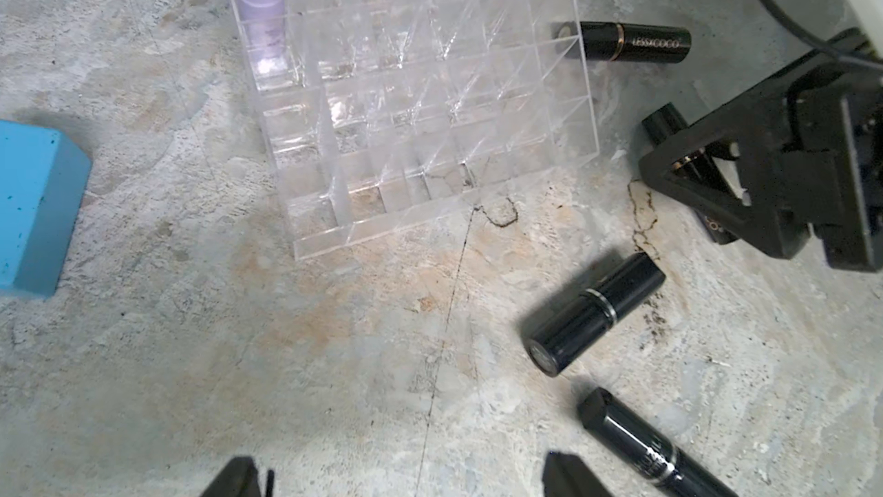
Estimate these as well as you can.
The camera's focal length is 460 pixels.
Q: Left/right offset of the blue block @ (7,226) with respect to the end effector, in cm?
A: 13.9 cm to the left
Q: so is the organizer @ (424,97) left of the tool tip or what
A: no
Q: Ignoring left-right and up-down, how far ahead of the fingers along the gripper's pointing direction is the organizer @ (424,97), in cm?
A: 18.1 cm
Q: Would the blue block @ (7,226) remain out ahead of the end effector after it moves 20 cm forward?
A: no
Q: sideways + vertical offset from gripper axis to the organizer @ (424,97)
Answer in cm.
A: 1.0 cm to the right, 3.0 cm up
